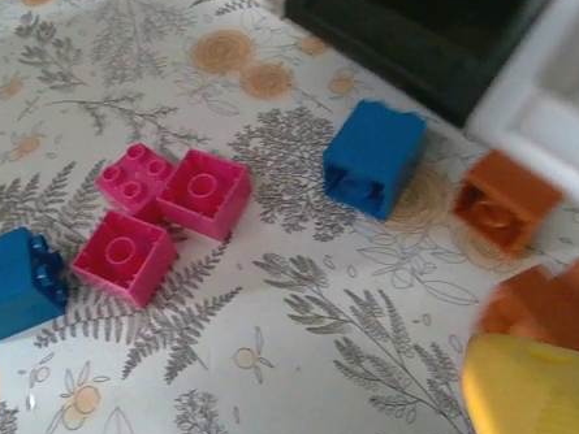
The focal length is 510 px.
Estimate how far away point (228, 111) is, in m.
0.287
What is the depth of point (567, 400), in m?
0.067
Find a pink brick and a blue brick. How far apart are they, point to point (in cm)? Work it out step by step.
Pink brick: at (124, 260), depth ≈ 22.5 cm
Blue brick: at (5, 287), depth ≈ 20.6 cm
Gap across the image ≈ 4.6 cm
Depth gap = 22.5 - 20.6 = 1.9 cm
Distance = √(gap across the image² + depth gap²) = √(4.6² + 1.9²) = 5.0 cm
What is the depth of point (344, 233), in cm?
23.0
